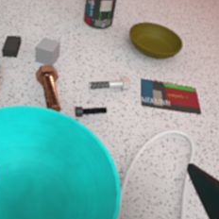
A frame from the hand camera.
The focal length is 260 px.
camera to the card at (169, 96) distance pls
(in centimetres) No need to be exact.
About 35 centimetres
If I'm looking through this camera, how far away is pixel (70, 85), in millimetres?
About 337 millimetres
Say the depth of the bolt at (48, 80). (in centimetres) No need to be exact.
About 31 centimetres
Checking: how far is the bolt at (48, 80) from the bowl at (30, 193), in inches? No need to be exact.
About 5 inches
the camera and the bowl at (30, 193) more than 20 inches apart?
Nope
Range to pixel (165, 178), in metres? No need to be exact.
About 0.27 metres
